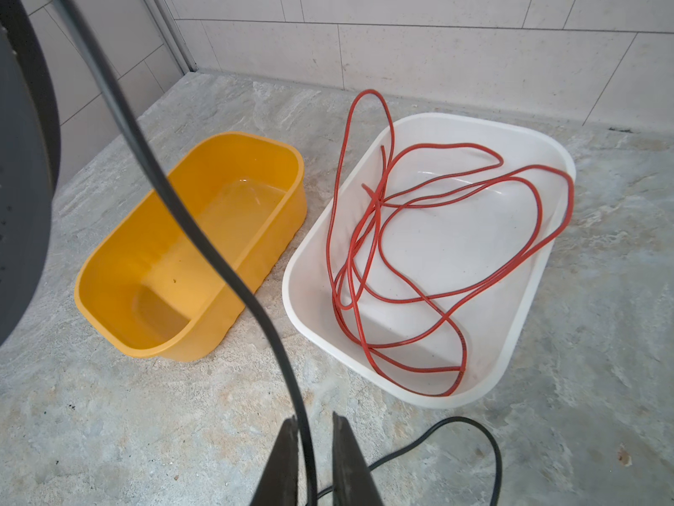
What's the z-distance of the spot at (x=196, y=130) from the camera? No need to be exact. -> 19 in
Tell me the distance from the viewpoint to the spot at (x=269, y=297). No need to be exact. -> 12 in
Find the distance between the spot at (x=634, y=105) and the spot at (x=215, y=337). No need to be exact. -> 19 in
